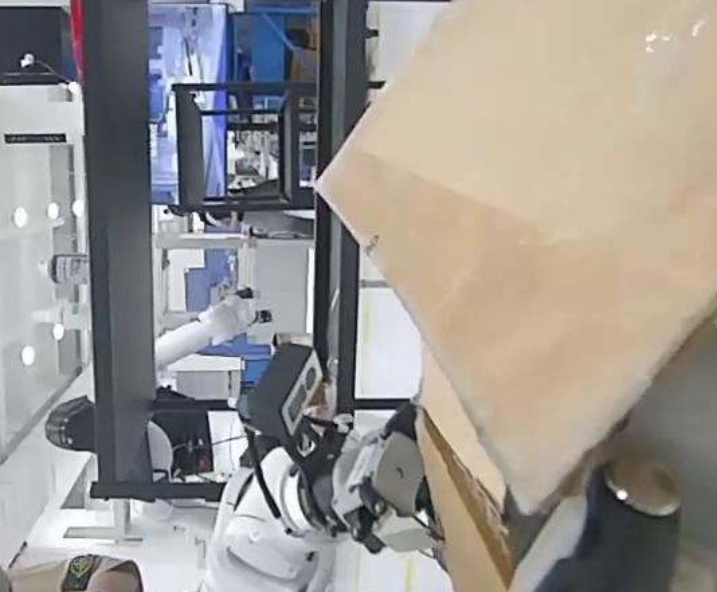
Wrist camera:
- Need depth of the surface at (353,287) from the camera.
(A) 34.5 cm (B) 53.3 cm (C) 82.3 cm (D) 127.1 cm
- C
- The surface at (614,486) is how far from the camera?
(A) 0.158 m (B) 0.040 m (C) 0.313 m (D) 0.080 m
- D
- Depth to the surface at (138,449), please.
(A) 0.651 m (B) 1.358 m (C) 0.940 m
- C
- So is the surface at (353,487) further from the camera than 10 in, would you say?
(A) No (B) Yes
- B
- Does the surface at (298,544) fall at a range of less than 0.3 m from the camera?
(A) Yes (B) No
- B
